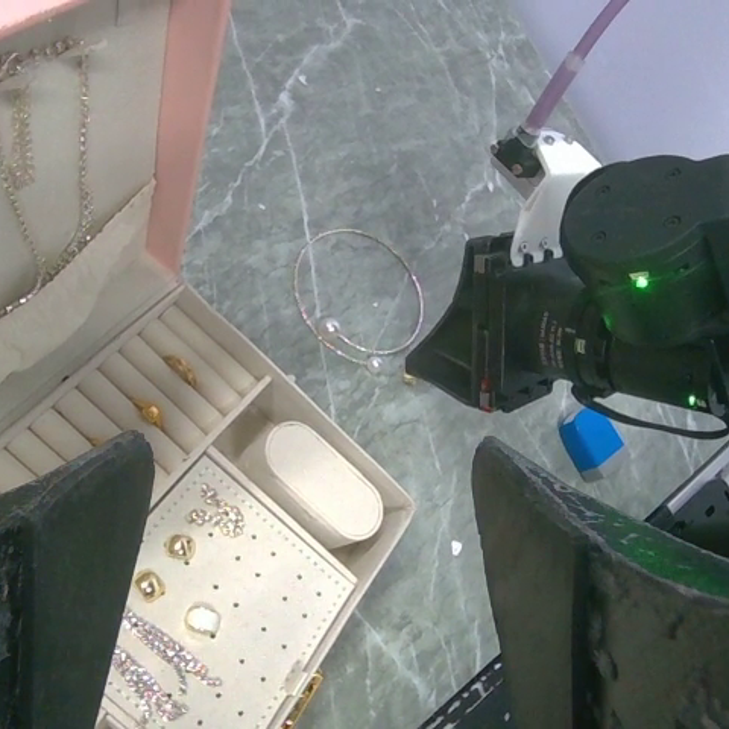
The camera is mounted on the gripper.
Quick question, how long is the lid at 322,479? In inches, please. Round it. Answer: roughly 3 in
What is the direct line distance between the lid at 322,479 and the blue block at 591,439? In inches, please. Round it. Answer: roughly 11 in
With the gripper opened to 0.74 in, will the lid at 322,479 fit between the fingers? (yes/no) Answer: no
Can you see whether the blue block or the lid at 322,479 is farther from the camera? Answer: the blue block
